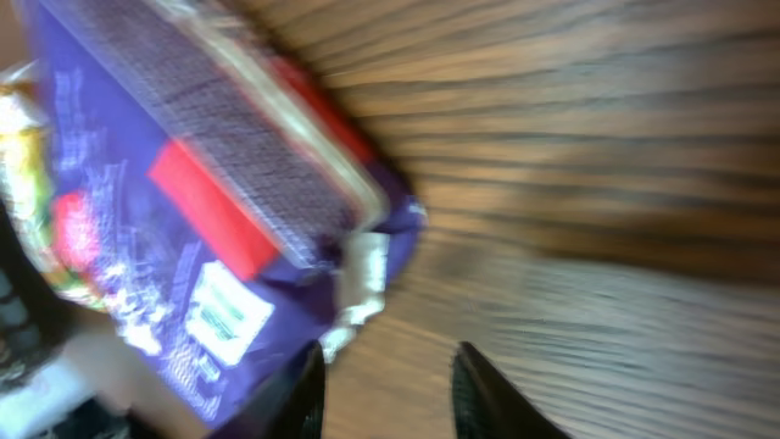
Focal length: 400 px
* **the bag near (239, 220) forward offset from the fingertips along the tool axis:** 1.2 cm.
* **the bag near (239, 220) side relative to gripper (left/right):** Left.
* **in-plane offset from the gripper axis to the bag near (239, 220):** Left: 3.4 cm, up: 3.2 cm.
